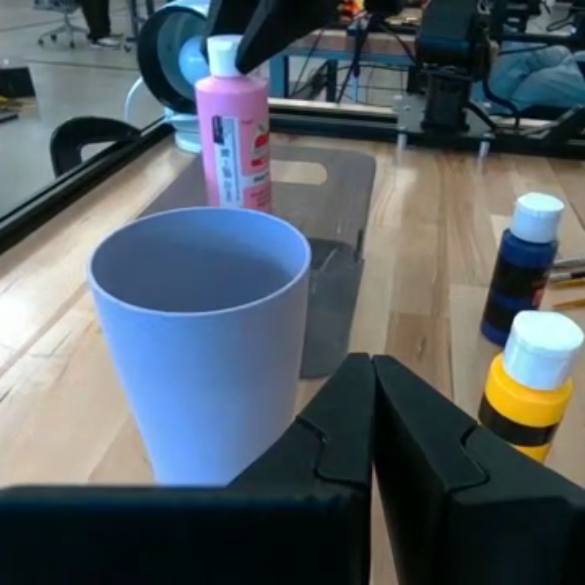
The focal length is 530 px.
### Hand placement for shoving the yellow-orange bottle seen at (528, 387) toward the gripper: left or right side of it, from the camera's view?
right

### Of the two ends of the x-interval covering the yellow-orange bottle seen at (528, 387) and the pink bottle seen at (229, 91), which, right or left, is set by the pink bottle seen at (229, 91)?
left

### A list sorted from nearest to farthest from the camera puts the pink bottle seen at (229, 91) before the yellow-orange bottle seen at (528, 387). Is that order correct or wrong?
wrong

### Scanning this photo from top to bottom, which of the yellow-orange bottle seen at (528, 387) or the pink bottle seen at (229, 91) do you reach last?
the yellow-orange bottle

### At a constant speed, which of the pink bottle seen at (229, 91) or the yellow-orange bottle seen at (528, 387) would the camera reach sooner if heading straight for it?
the yellow-orange bottle

